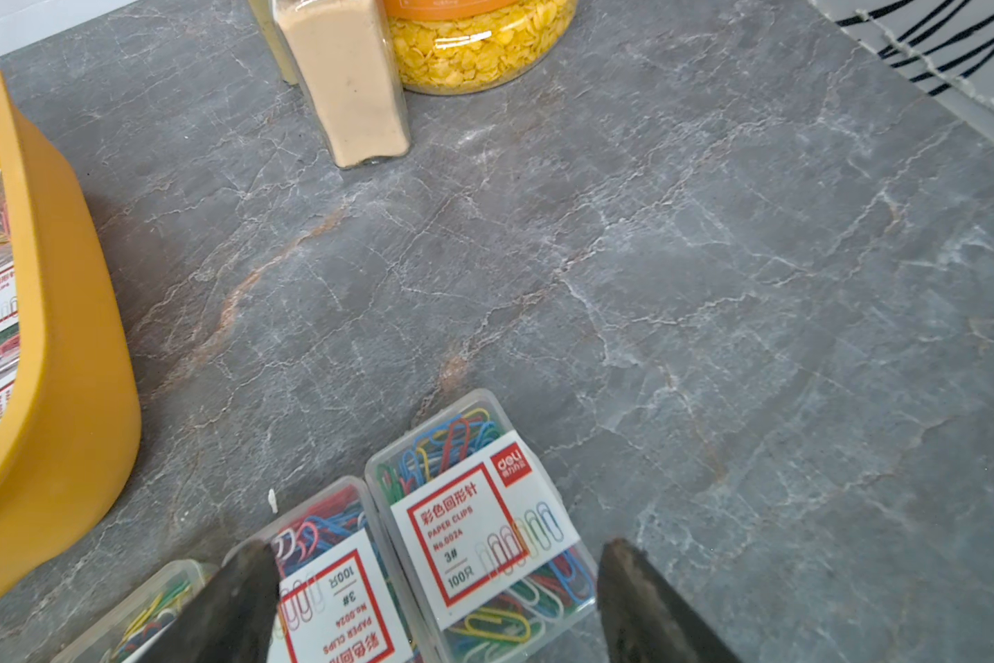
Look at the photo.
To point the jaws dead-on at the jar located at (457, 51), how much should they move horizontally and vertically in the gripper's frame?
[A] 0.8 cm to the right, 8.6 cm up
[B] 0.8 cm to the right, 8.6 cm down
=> A
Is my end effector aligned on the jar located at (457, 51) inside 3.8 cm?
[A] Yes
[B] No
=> B
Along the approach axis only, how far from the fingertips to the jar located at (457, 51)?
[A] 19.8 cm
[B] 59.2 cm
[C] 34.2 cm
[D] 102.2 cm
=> A
